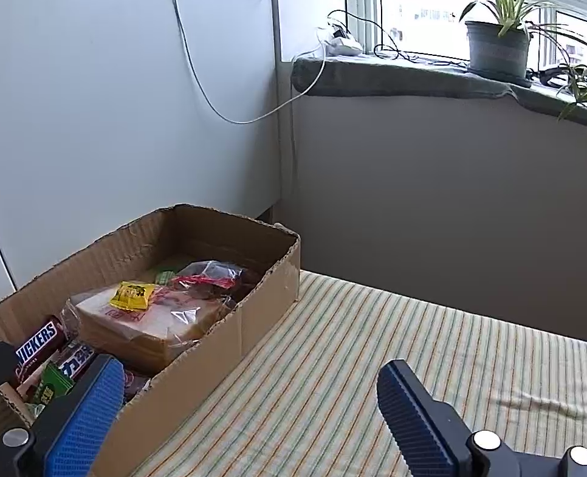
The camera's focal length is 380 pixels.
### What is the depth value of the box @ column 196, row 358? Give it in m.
around 0.216 metres

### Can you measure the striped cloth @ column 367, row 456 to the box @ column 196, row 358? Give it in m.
around 0.128 metres

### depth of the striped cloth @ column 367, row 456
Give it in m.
around 0.209 metres

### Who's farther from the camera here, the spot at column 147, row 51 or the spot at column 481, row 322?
the spot at column 147, row 51

